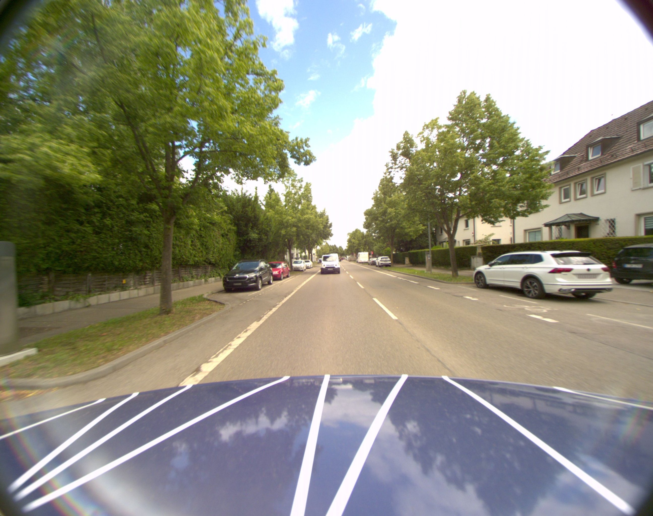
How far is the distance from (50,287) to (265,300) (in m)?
6.26

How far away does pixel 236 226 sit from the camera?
17.6 meters

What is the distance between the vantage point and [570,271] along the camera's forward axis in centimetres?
704

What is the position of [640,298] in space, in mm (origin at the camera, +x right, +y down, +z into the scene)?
(10119, 1236, 7428)

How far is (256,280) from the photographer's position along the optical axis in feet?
38.2

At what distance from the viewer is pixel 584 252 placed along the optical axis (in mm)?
10647

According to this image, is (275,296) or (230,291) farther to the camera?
(230,291)

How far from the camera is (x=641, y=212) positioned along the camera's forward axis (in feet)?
42.8

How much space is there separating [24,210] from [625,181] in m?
26.8

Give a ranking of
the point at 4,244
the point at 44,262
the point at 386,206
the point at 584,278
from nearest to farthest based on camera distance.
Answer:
the point at 4,244 < the point at 44,262 < the point at 584,278 < the point at 386,206

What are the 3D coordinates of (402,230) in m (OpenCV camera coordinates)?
(8.67, -3.48, 26.49)

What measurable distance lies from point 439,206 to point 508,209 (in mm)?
3379

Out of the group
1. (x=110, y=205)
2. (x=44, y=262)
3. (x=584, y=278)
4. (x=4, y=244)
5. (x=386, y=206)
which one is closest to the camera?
(x=4, y=244)

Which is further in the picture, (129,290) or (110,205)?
(129,290)

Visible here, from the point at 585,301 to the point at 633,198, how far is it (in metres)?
12.0

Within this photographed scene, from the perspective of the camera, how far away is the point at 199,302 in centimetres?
924

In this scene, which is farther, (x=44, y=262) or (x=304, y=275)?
(x=304, y=275)

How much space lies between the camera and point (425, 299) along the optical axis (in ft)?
28.9

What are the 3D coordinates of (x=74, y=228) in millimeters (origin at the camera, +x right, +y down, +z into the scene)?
(-7964, -1013, 7220)

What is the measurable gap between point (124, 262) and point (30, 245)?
2.69 metres

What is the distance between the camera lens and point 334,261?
80.0ft

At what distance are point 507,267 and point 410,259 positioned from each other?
79.3 ft

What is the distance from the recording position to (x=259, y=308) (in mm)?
7971
